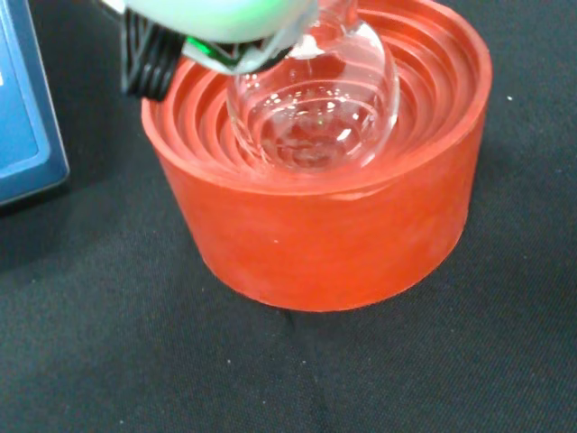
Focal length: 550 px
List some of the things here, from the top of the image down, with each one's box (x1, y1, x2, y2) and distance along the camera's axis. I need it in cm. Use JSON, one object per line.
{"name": "blue device", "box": [0, 0, 69, 205], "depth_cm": 18.2}
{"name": "red round flask stand", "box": [142, 0, 492, 312], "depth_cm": 13.4}

